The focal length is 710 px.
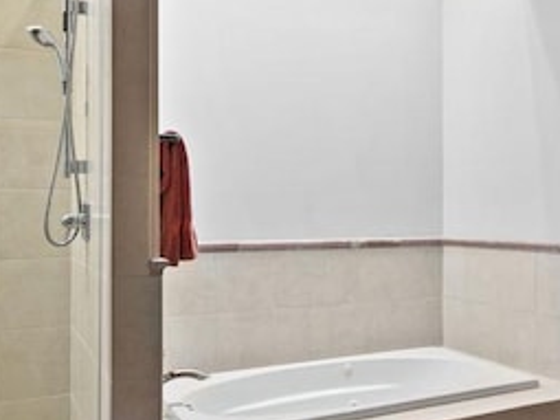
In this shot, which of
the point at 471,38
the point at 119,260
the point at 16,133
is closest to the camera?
the point at 119,260

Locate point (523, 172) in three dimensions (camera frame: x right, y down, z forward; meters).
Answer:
(1.17, -0.18, 3.27)

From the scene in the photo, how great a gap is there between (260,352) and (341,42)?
63.0 inches

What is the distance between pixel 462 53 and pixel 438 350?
1597 millimetres

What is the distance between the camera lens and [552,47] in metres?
3.08

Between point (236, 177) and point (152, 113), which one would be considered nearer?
point (152, 113)

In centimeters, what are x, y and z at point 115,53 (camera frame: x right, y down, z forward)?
(-44, -44, 216)

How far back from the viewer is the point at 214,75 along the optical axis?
3466mm

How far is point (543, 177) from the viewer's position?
3.14m

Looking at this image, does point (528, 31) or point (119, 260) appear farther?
point (528, 31)

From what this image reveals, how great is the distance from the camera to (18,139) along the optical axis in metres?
3.13

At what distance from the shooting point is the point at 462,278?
3.68m

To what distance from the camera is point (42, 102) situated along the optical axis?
3123 millimetres

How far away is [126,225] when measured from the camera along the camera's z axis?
217 cm

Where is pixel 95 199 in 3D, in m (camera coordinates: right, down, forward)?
(-0.54, -0.03, 2.40)

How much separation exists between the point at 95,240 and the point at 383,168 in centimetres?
179

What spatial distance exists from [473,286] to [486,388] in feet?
2.82

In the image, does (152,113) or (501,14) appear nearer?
(152,113)

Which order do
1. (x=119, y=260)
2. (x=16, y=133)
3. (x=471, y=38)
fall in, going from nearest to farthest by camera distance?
1. (x=119, y=260)
2. (x=16, y=133)
3. (x=471, y=38)

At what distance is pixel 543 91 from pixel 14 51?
2210 mm

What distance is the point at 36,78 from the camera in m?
3.12

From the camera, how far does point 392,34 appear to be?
150 inches

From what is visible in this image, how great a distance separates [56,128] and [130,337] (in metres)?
1.27
